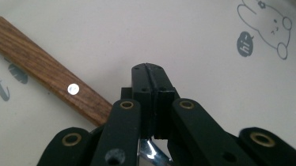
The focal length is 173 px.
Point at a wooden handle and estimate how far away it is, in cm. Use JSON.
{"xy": [40, 64], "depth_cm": 9.3}
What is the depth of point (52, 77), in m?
0.093
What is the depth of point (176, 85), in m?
0.128
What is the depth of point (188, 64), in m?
0.138
